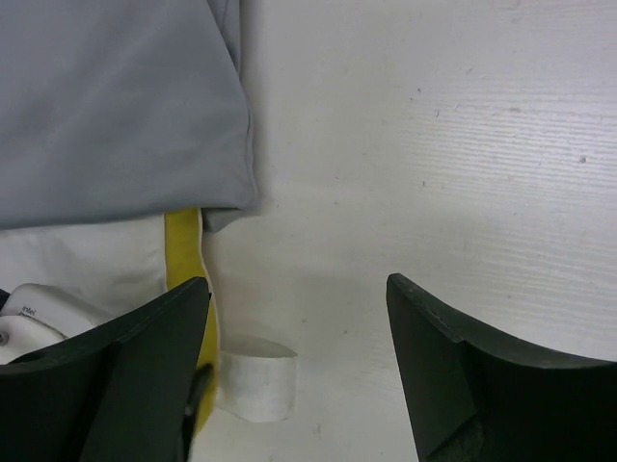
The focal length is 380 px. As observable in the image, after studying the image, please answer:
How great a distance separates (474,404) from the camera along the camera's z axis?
0.229ft

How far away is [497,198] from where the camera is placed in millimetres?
225

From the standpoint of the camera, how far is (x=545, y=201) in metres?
0.216

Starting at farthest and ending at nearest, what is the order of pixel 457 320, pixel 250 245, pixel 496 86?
1. pixel 250 245
2. pixel 496 86
3. pixel 457 320

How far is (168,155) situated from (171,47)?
0.069m

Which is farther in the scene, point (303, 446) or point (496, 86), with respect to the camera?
point (303, 446)

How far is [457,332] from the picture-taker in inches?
3.42

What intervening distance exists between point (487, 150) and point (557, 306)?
0.100 m

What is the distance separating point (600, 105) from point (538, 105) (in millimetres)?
29

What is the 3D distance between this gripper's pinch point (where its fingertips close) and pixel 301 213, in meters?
0.128

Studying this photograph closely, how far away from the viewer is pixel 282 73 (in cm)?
26.7

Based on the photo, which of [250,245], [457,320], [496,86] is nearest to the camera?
[457,320]

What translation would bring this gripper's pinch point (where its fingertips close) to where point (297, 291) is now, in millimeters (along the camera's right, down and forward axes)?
(-4, 23, 131)

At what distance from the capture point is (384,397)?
264 millimetres

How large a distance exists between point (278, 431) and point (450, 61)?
0.293 m

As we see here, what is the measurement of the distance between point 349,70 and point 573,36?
12.5 centimetres

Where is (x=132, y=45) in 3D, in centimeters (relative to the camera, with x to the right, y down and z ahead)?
(-11.4, -12.1, 24.1)

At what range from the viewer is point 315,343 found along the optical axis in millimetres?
279

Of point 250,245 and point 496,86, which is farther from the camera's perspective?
point 250,245

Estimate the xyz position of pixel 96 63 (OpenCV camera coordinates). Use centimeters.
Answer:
(-13.8, -11.0, 24.3)

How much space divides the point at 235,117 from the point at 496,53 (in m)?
0.167

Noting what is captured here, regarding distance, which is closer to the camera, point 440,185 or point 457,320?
point 457,320

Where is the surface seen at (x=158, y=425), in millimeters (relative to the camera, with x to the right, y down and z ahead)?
(-40, 51, 100)

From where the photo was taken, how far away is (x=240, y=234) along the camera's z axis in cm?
29.4

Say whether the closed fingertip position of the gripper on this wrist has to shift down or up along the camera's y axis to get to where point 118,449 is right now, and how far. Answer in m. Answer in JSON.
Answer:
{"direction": "down", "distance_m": 0.027}

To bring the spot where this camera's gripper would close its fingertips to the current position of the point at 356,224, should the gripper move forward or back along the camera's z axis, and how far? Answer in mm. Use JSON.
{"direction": "forward", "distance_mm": 110}

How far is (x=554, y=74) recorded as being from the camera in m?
0.208
